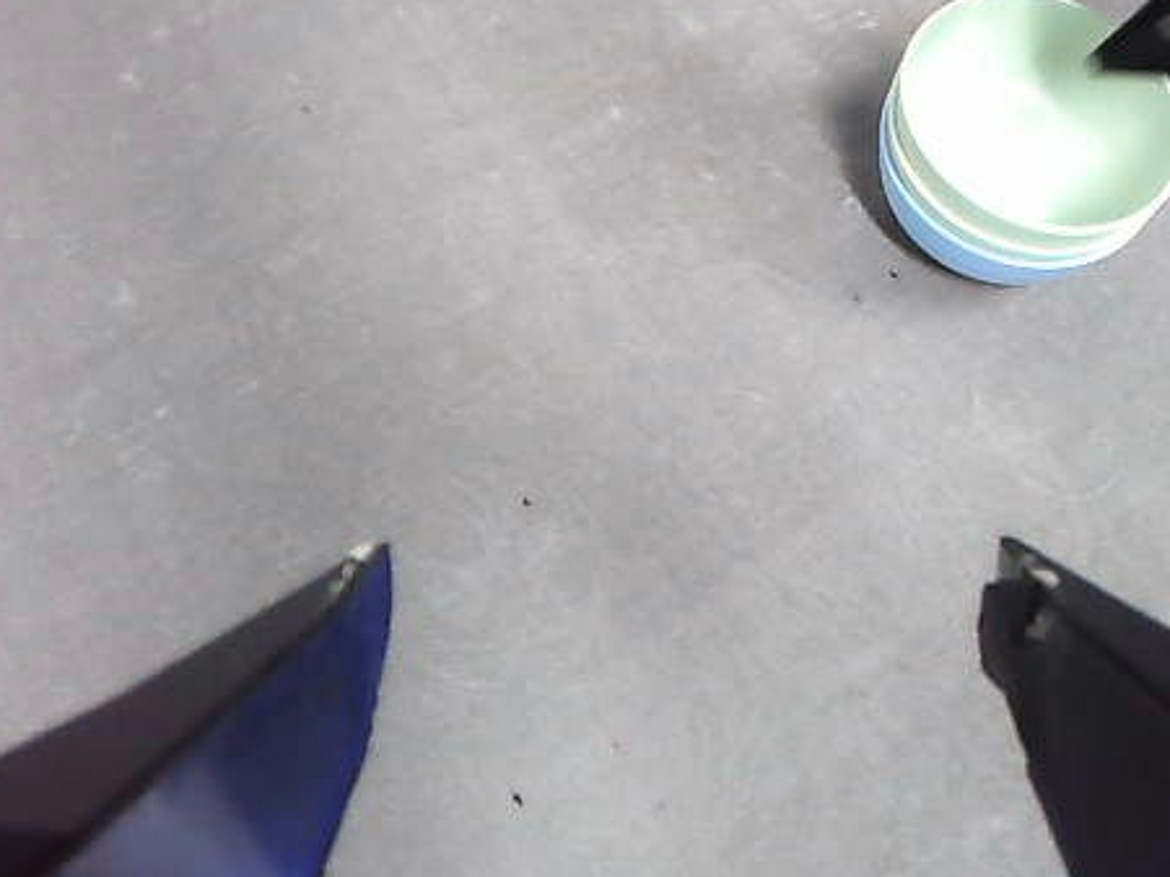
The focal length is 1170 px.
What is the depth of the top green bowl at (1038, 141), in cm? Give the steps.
True size ≈ 13.9 cm
Opposite edges: (931, 17), (1139, 224)
Apparent size = √((1139 − 931)² + (224 − 17)²) = 293 px
Distance = focal length × true size ÷ apparent size = 1170 × 13.9 ÷ 293 = 55.5 cm
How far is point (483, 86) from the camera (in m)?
0.62
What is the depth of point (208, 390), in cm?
53.2
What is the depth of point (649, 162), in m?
0.61
